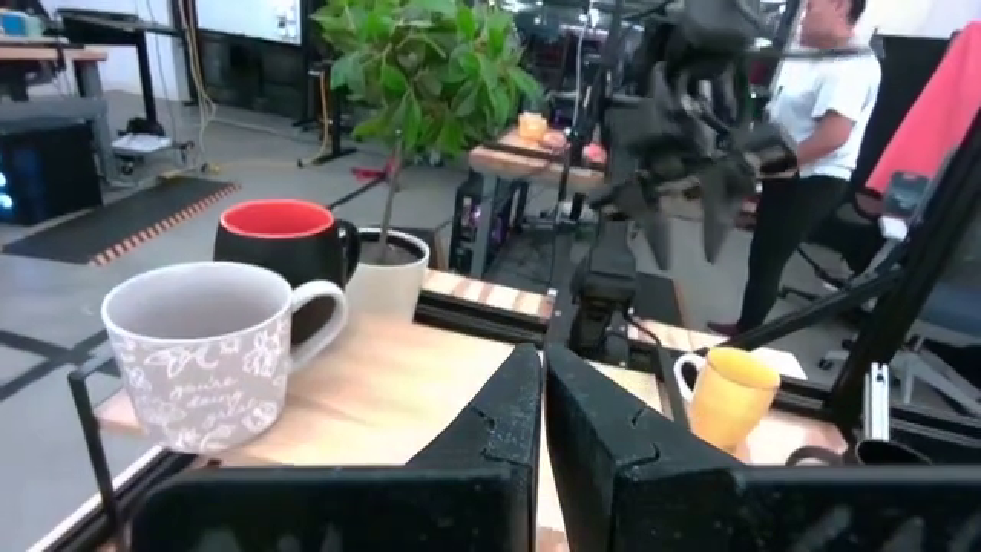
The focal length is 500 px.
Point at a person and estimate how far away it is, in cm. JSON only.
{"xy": [811, 92], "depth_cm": 185.4}
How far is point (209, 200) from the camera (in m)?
3.563
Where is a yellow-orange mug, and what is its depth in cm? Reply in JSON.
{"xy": [728, 390], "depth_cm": 58.0}
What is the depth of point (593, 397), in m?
0.078
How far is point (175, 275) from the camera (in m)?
0.333
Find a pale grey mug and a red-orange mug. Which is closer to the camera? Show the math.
Pale grey mug: pixel (201, 368), depth ≈ 28.0 cm
Red-orange mug: pixel (284, 244), depth ≈ 37.4 cm
Comparison: 28.0 < 37.4
Answer: pale grey mug
